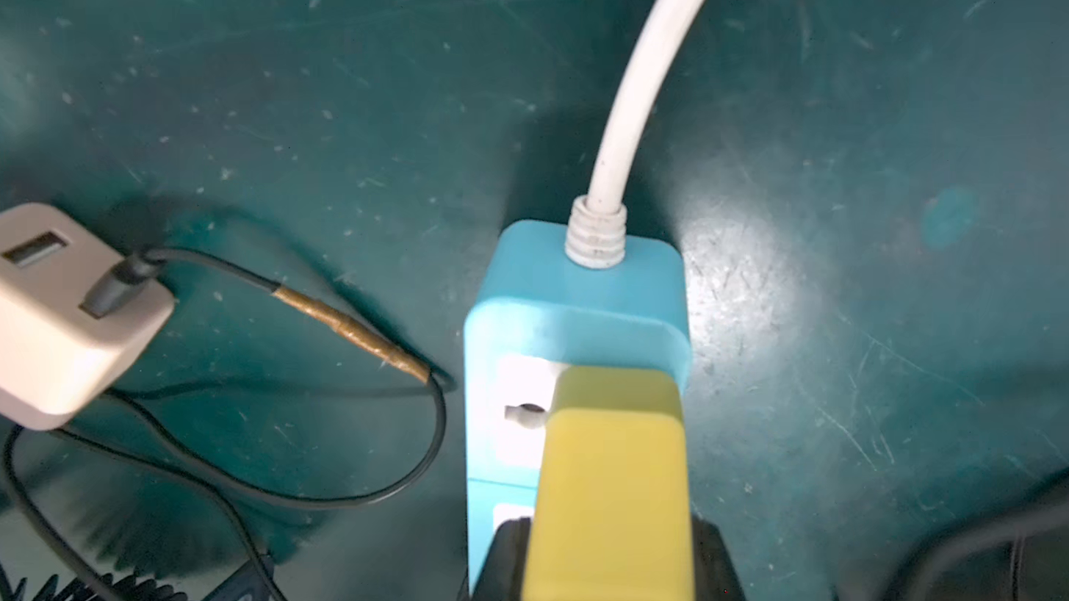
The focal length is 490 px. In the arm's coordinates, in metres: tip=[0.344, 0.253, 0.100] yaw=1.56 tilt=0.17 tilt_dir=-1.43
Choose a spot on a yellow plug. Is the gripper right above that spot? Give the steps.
Yellow plug: at (607, 513)
Where the gripper would land: (588, 558)
Offset right in the image ≈ 0.004 m
Offset up in the image ≈ 0.018 m
Image right, in the arm's axes = (cos(yaw), sin(yaw)) = (cos(1.56), sin(1.56)) = (0.011, 1.000)
Image up, in the arm's axes = (-sin(yaw), cos(yaw)) = (-1.000, 0.011)
Move = offset right * image right + offset up * image up = 0.004 * (0.011, 1.000) + 0.018 * (-1.000, 0.011) = (-0.018, 0.004) m
Goal = tip + move = (0.344, 0.253) + (-0.018, 0.004) = (0.326, 0.257) m
Length of the move = sqrt((-0.018)^2 + 0.004^2) = 0.018 m
Lined up (within 0.02 m)? 0.018 < 0.02, so yes
